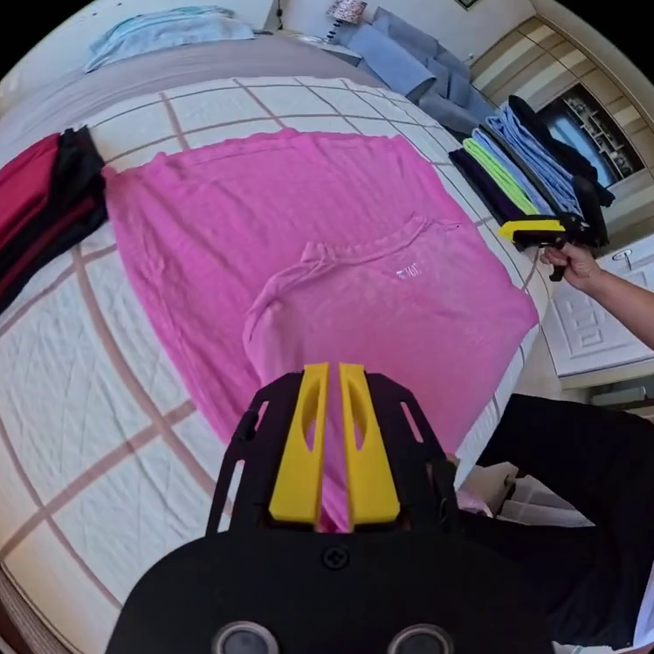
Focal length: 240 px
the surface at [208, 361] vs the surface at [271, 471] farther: surface at [208, 361]
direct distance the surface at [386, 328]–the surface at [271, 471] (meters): 0.235
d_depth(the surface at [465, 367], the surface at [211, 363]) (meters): 0.116
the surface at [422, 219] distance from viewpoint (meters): 0.407
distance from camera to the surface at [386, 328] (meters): 0.280
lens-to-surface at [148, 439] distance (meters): 0.162
